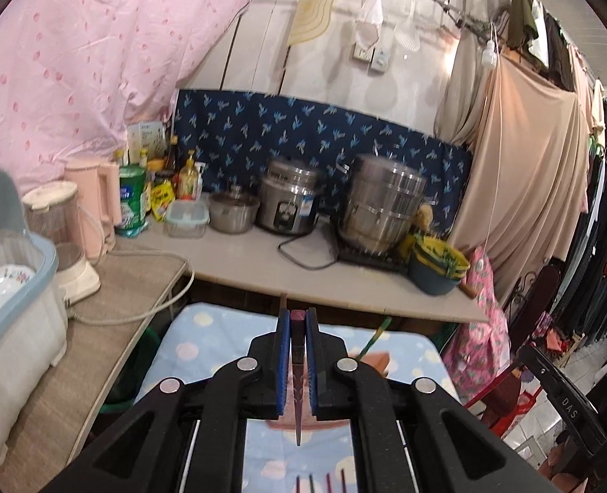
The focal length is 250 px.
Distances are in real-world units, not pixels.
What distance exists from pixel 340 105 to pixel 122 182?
38.82 inches

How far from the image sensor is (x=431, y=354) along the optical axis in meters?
0.587

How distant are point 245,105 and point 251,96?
5.1 cm

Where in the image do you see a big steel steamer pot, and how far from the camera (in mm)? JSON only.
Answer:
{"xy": [381, 206], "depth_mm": 795}

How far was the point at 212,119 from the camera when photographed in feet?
3.273

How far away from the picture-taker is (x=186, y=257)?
2.212ft

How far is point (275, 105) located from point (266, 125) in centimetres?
9.8

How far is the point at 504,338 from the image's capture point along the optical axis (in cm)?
85.3

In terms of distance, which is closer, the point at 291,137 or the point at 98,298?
the point at 98,298

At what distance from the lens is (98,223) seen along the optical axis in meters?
0.477

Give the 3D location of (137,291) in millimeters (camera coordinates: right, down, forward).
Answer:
(-363, 99, 463)

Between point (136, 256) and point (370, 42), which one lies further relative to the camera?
point (370, 42)

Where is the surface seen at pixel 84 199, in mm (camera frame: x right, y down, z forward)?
(-507, -111, 417)

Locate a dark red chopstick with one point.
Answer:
(298, 398)

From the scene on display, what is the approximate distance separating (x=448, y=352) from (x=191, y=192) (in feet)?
4.197

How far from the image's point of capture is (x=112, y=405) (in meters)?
0.385

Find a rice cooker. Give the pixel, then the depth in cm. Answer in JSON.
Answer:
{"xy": [289, 202], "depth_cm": 87.4}

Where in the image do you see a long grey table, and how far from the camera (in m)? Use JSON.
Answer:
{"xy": [264, 266], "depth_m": 0.743}

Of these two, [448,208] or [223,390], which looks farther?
[448,208]

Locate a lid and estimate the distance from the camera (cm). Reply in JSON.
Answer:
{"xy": [235, 196], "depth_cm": 85.6}

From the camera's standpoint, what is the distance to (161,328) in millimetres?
670

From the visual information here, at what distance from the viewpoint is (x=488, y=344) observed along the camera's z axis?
82.7 centimetres
